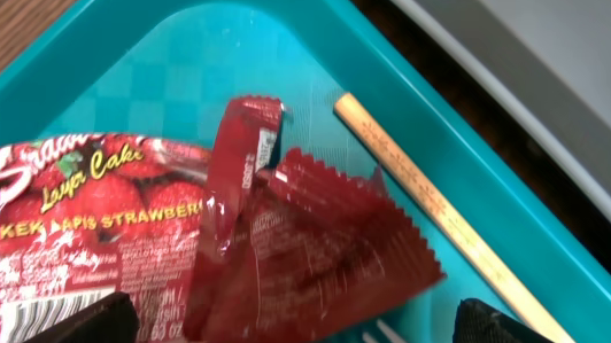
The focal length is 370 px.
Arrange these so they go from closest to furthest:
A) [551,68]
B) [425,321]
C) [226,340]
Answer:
[551,68]
[226,340]
[425,321]

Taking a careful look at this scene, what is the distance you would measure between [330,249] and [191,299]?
4.2cm

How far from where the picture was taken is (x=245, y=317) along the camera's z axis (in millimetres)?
97

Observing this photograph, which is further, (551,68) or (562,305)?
(562,305)

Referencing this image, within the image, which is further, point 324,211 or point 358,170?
point 358,170

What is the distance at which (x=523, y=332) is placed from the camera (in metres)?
0.074

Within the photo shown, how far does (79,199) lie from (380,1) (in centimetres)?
11.2

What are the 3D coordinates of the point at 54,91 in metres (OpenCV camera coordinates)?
(-0.084, -0.027, 0.123)

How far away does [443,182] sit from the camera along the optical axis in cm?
11.4

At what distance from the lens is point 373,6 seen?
12.4 centimetres

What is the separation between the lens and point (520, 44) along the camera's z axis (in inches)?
2.83

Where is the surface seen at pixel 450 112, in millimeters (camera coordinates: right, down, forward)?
(40, -16, 105)

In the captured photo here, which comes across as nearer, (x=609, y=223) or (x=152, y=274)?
(x=609, y=223)

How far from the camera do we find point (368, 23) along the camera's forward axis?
10.8cm

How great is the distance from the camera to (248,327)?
9.5cm

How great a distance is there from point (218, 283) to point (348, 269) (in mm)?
37

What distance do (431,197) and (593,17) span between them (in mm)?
61

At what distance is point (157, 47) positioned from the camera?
0.128 meters

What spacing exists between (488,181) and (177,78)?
0.103 metres

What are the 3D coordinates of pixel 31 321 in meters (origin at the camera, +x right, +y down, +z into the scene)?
(-0.079, 0.043, 0.103)

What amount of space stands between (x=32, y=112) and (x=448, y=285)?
0.485 feet

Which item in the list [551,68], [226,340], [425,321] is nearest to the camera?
[551,68]

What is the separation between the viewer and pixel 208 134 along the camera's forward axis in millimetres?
125
